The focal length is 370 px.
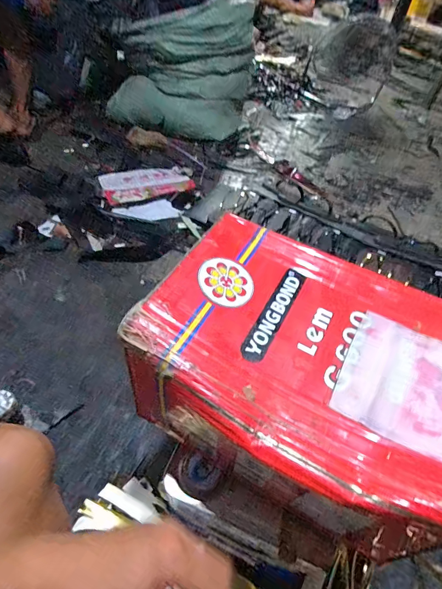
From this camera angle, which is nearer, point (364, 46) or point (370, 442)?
point (370, 442)

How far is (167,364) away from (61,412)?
51.8cm

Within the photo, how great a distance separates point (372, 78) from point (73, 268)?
6.742 feet

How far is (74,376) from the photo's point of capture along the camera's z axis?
81.2 centimetres

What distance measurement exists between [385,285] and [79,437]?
63.8 centimetres

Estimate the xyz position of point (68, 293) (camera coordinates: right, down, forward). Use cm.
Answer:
(-41.2, -0.2, 99.1)

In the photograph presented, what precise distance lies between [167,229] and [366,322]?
2.787ft

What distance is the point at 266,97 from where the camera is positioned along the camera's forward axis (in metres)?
1.932

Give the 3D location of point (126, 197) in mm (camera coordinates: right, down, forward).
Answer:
(-322, -333, 1254)

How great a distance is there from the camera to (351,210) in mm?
1359

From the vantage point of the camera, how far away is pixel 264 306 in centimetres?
41.5

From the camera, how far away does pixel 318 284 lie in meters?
0.437

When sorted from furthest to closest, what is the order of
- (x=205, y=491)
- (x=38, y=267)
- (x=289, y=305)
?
(x=38, y=267) → (x=205, y=491) → (x=289, y=305)

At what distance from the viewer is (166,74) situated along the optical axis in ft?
4.668

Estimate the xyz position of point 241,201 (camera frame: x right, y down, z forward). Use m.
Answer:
(0.067, -0.311, 1.227)

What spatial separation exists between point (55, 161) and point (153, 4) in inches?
26.25

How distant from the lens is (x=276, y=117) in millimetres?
1829

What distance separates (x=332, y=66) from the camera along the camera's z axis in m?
2.104

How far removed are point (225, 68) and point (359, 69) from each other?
1.150 metres

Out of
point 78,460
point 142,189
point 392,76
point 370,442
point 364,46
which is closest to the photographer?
point 370,442

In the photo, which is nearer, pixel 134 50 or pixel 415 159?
pixel 134 50

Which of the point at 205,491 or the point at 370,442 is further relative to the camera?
the point at 205,491

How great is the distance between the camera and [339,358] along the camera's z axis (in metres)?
0.383
